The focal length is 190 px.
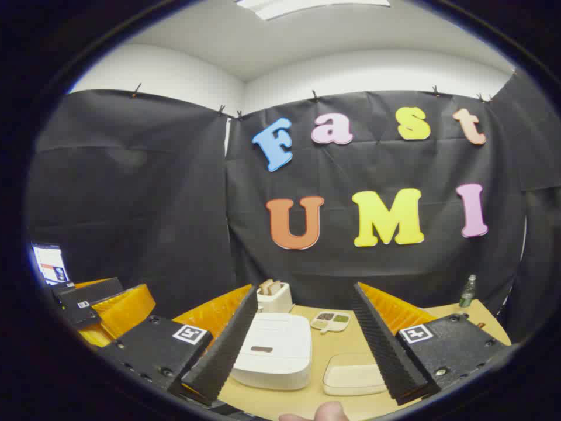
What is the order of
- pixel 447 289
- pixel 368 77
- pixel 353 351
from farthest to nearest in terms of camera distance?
pixel 368 77 → pixel 447 289 → pixel 353 351

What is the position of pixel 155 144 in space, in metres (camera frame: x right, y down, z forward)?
(-0.759, -0.440, 0.873)

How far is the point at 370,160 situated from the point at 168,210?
1.141 metres

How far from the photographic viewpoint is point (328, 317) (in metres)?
0.727

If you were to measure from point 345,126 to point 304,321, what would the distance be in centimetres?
110.0

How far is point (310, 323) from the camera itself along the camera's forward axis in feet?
2.332

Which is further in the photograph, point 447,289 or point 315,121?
point 315,121

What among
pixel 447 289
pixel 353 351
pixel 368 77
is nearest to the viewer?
pixel 353 351

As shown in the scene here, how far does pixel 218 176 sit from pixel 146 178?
17.54 inches

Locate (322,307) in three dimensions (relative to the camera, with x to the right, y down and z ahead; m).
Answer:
(0.219, 0.613, 0.894)

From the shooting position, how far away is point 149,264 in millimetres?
824

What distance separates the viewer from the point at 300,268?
0.975 m

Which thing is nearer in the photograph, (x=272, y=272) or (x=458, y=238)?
(x=458, y=238)

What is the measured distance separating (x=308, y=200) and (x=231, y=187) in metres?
0.479

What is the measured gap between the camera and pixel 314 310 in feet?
2.715

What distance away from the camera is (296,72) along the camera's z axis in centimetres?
144.6

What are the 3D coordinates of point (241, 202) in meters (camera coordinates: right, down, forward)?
(-0.241, -0.055, 1.129)

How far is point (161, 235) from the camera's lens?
0.879 meters

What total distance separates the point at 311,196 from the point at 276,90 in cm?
138.3

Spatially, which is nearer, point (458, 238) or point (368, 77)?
point (458, 238)

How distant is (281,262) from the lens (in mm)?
1024

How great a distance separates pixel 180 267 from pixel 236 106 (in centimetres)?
181.7

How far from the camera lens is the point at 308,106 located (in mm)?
1049
